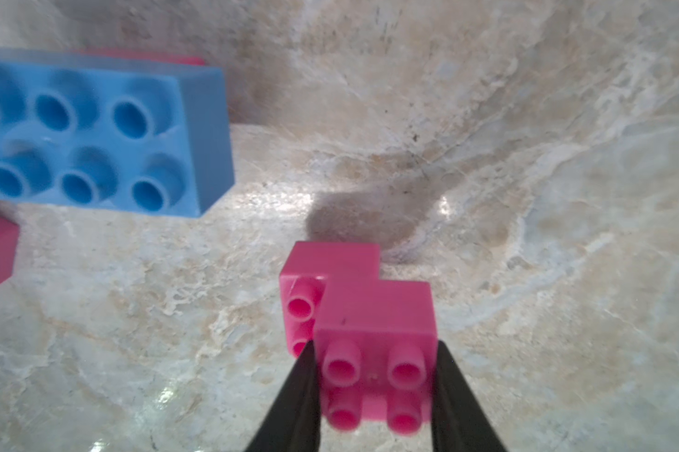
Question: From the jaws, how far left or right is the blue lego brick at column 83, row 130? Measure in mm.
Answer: left by 65mm

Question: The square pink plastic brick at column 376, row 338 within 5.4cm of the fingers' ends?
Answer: yes

